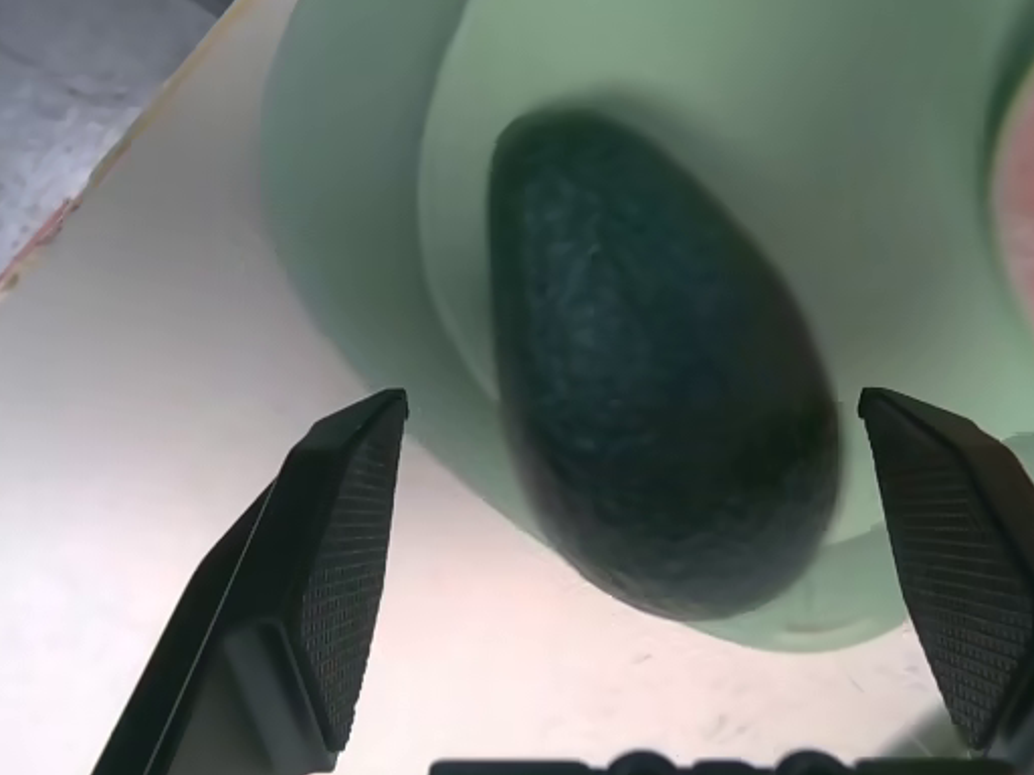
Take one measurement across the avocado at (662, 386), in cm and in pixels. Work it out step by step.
Actual span ≈ 10.1 cm
Edge pixels: (594, 112), (721, 617)
Span in the image = √((721 − 594)² + (617 − 112)²) = 521 px
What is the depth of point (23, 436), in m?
0.157
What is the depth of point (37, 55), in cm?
79.1
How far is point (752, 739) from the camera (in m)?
0.204
